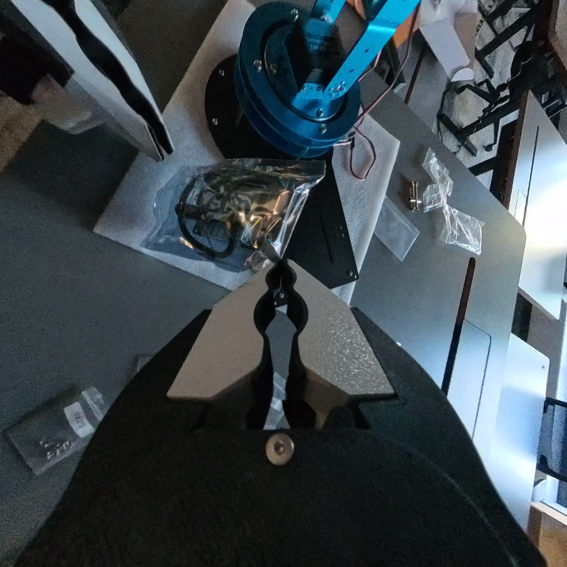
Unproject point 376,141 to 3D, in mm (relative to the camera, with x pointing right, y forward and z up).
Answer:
(137, 349, 208)

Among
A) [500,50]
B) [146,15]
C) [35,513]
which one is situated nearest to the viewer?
[35,513]

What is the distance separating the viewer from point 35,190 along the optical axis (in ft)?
0.630

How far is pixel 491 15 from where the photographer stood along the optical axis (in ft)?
8.040

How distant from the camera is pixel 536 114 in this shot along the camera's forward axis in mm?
1476

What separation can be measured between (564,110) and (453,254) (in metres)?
4.620

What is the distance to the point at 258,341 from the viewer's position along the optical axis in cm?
8.0

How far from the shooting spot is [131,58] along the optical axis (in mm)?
187

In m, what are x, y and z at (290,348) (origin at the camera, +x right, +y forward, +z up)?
(0.008, 0.287, -0.078)

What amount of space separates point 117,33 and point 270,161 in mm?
162

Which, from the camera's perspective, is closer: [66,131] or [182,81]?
[66,131]

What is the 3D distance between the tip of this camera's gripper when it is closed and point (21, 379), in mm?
220

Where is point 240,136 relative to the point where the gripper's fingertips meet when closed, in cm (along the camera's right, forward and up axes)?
(-4.5, 10.2, 14.4)

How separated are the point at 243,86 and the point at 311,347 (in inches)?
9.48

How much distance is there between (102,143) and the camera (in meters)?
0.212

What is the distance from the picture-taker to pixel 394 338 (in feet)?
1.150

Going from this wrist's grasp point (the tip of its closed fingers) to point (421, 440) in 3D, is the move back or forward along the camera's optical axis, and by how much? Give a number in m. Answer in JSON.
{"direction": "back", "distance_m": 0.098}

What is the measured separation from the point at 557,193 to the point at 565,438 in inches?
61.47

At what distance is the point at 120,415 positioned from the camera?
0.060m

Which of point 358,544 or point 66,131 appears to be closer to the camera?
point 358,544

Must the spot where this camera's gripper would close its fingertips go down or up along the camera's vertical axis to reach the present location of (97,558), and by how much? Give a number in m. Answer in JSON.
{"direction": "down", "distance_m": 0.057}

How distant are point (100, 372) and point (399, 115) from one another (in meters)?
0.512

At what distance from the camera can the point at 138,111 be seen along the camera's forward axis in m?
0.193

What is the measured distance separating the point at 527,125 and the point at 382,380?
2.187 meters

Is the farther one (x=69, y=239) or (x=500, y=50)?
(x=500, y=50)

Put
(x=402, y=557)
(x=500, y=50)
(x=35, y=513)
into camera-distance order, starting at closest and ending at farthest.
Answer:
1. (x=402, y=557)
2. (x=35, y=513)
3. (x=500, y=50)

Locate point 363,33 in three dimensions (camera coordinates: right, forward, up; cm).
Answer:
(5.3, 15.7, 16.6)
